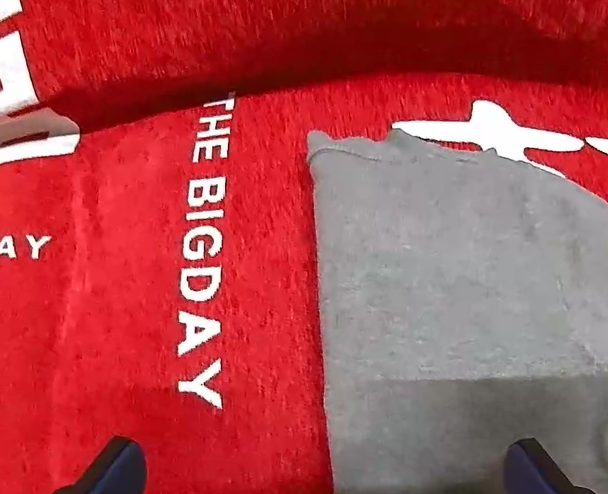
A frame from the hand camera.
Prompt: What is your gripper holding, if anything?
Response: My gripper isn't holding anything; its fingers are open and apart.

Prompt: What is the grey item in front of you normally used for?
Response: It is normally worn as clothing.

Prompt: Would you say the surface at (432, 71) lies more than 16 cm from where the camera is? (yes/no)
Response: Yes

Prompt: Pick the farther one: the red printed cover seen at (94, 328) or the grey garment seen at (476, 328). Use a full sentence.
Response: Of the red printed cover seen at (94, 328) and the grey garment seen at (476, 328), the one sitting further away is the red printed cover.

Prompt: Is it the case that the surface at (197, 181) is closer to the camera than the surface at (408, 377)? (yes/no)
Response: No

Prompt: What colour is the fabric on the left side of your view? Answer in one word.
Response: Red

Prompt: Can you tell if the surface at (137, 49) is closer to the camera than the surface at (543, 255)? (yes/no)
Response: No

